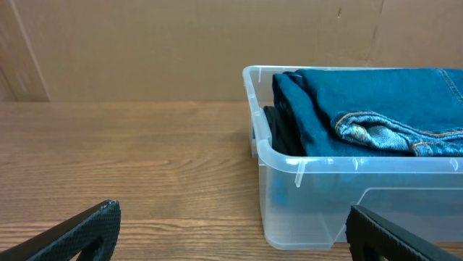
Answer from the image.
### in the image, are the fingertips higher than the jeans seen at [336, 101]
No.

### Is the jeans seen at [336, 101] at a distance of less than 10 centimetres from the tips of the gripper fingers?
No.

